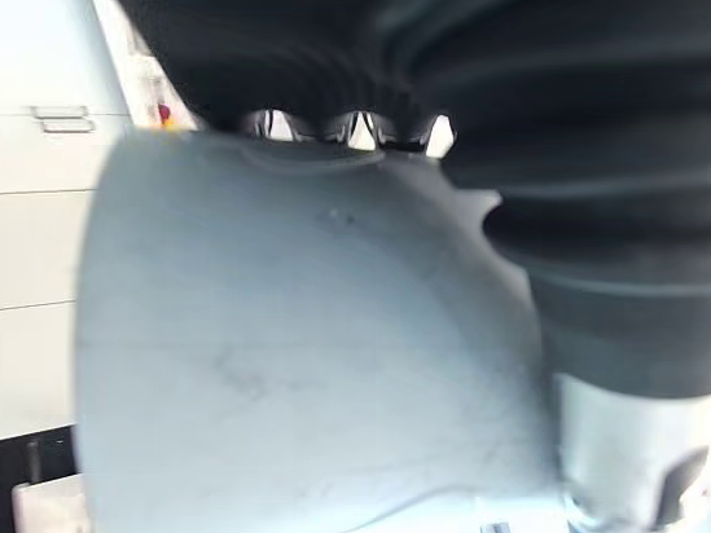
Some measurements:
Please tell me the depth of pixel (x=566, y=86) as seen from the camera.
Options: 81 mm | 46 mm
46 mm
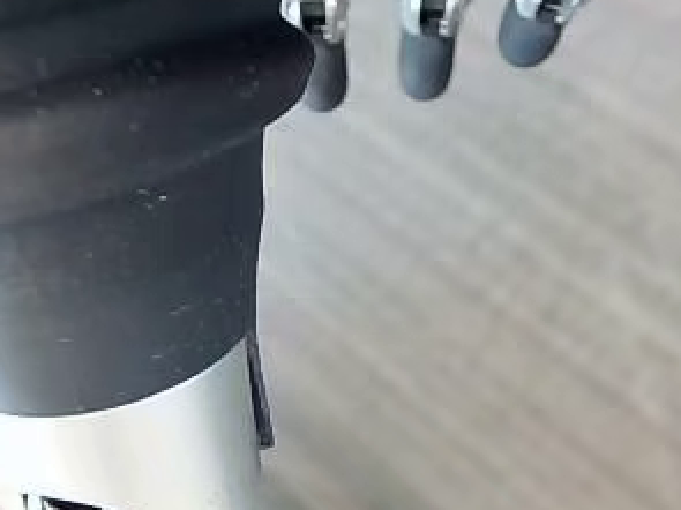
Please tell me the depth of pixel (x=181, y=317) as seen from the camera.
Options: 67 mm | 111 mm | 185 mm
67 mm
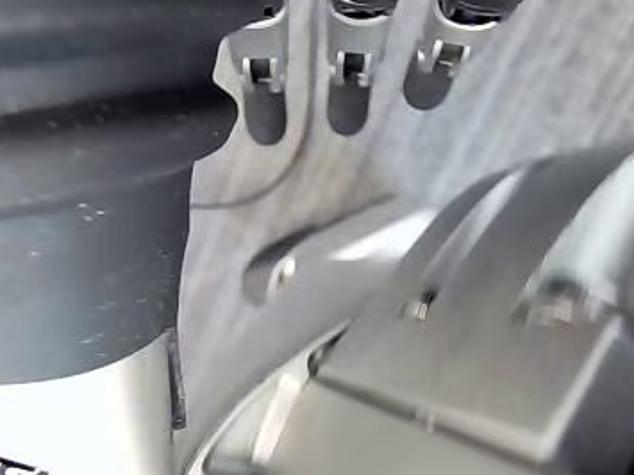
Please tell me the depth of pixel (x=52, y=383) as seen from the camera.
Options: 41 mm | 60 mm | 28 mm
60 mm
